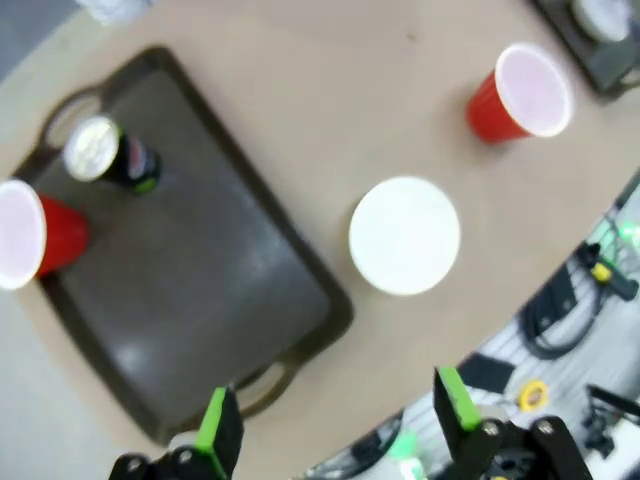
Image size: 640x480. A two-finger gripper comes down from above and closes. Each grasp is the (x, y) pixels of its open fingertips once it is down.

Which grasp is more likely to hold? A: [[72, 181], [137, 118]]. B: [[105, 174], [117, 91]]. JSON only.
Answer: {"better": "A", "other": "finger_hits_object"}

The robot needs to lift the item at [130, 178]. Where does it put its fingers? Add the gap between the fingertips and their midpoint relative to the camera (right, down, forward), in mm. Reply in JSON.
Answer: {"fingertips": [[90, 193], [124, 118]], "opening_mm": 73, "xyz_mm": [-189, -80, 277]}

